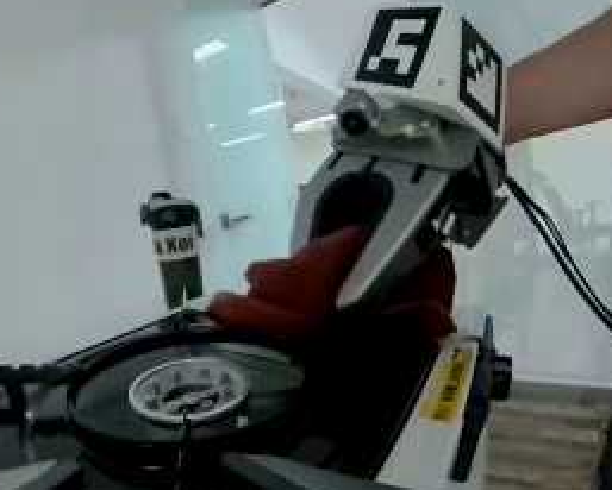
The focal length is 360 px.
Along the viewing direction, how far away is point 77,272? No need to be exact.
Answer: Roughly 963 millimetres.
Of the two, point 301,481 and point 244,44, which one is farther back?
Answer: Point 244,44.
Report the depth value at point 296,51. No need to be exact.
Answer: Roughly 2439 millimetres.
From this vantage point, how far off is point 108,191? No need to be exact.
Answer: Roughly 1095 millimetres.
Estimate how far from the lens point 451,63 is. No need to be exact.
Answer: Roughly 190 millimetres.
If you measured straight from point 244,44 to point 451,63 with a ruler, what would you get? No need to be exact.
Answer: Roughly 2064 millimetres.
